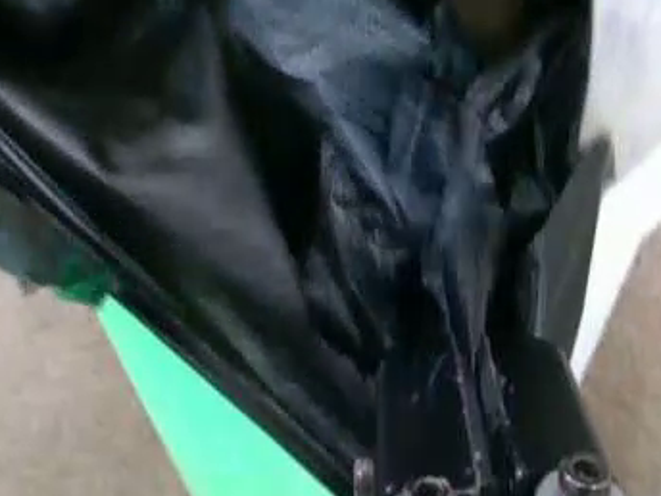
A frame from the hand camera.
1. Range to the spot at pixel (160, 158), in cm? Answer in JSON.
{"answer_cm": 13.5}
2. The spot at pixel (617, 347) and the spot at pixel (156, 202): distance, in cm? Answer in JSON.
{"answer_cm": 39.2}
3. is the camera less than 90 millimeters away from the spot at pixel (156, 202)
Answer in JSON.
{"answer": false}
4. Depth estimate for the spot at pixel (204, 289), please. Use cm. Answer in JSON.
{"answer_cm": 13.2}
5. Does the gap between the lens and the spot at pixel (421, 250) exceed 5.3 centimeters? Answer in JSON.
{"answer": true}
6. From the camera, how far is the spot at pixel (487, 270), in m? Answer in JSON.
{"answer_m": 0.119}
